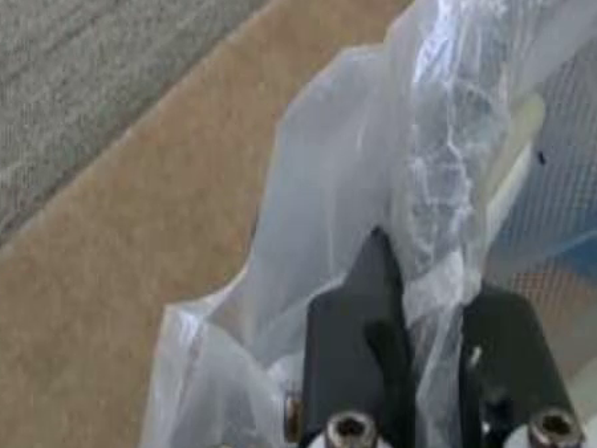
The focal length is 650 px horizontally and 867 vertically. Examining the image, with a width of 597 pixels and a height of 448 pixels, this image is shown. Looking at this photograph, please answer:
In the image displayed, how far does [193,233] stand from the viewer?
565mm

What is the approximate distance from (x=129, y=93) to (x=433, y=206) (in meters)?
0.546

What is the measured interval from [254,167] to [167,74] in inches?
4.42

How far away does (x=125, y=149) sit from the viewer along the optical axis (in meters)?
0.587

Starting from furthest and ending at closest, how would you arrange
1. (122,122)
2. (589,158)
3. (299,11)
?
(299,11), (122,122), (589,158)

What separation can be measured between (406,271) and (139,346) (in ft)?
1.359

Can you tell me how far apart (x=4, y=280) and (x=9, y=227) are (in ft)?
0.133

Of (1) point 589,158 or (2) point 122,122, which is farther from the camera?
(2) point 122,122

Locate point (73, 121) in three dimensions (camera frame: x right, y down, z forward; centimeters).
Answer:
(-19.6, -6.7, 58.7)

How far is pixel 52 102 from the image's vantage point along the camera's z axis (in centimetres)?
59.0

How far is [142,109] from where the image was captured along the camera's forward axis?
618mm

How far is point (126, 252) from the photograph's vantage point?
0.537 metres

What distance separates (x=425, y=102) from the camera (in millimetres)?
116

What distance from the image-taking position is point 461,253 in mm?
113

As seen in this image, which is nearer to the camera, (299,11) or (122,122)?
(122,122)

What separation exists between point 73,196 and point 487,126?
485mm

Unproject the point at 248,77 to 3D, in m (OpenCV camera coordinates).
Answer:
(-0.049, -0.112, 0.677)

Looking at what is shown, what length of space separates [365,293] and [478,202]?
2.4 cm

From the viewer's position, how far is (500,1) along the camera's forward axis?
118mm

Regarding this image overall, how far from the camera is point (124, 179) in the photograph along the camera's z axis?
0.571 meters

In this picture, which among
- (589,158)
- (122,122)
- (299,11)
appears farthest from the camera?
(299,11)

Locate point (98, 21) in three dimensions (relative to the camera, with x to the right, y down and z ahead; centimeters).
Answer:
(-19.2, -14.7, 65.2)
